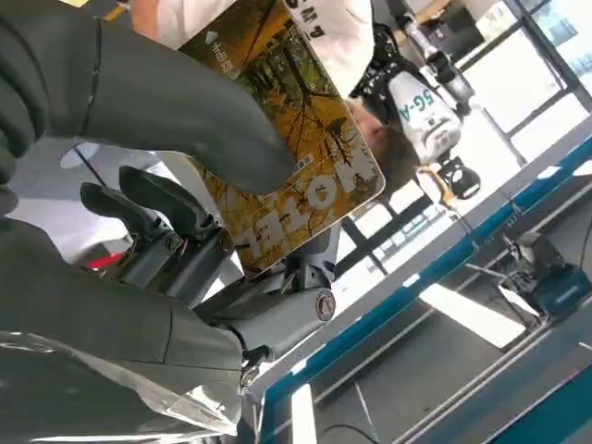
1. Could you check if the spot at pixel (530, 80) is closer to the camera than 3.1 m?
no
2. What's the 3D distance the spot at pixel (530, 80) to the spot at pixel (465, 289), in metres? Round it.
Somewhere around 2.6 m.
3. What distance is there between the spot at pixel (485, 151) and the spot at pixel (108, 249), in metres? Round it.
About 4.7 m apart.
